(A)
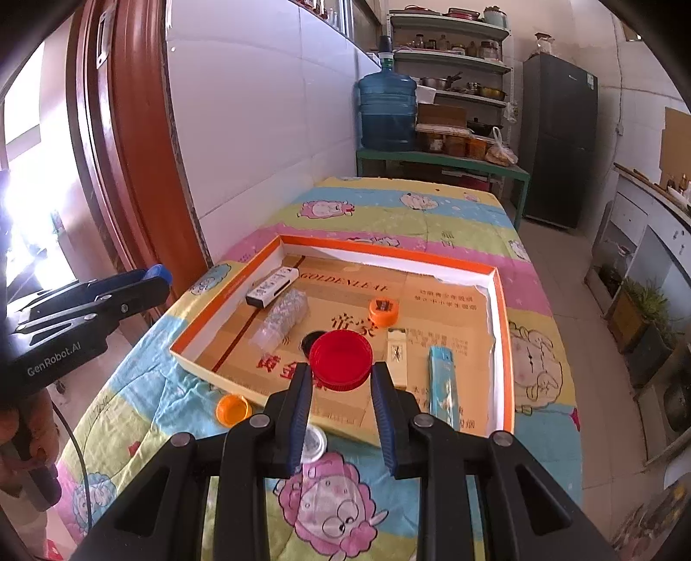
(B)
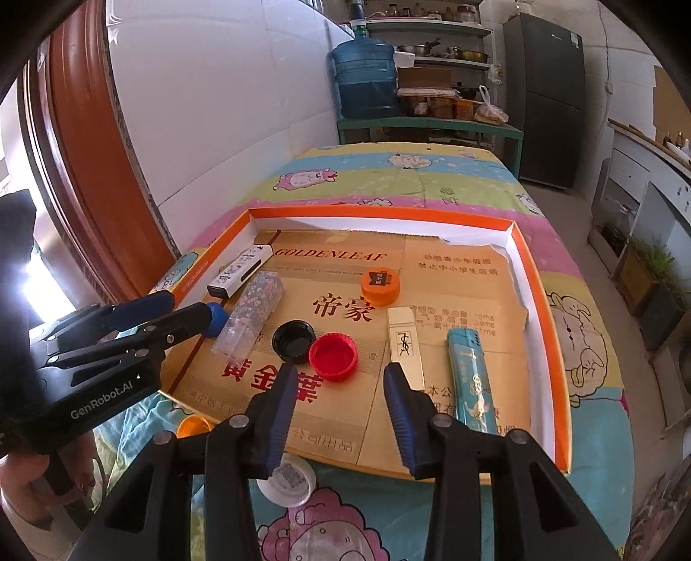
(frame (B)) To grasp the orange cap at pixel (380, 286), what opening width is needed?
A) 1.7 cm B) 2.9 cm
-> B
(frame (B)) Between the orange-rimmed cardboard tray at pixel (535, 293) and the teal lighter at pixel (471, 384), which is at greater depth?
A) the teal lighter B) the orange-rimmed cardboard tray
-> B
